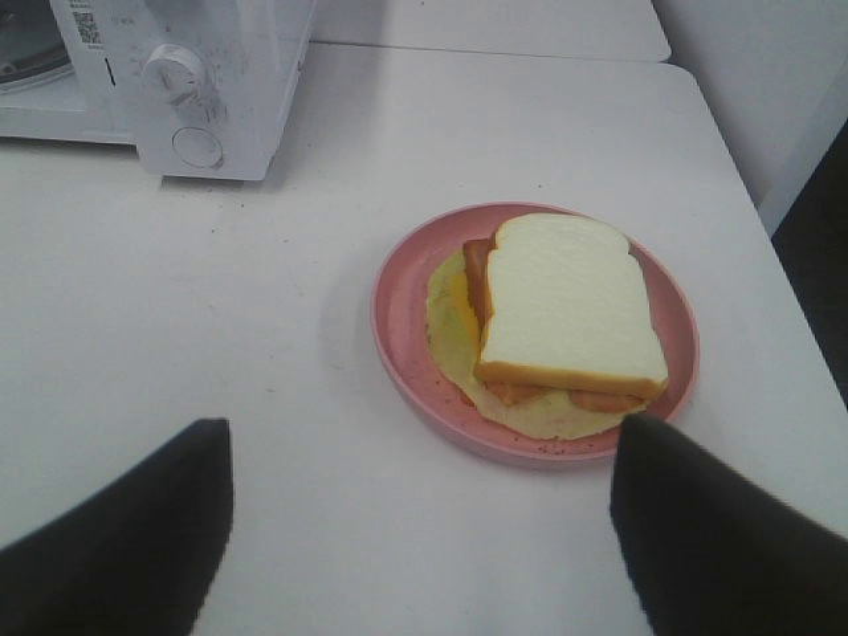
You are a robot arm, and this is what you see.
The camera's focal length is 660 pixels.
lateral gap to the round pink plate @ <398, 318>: 0.4 inches to the left
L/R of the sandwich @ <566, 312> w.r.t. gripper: right
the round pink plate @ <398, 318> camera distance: 17.3 inches
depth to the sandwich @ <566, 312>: 15.5 inches
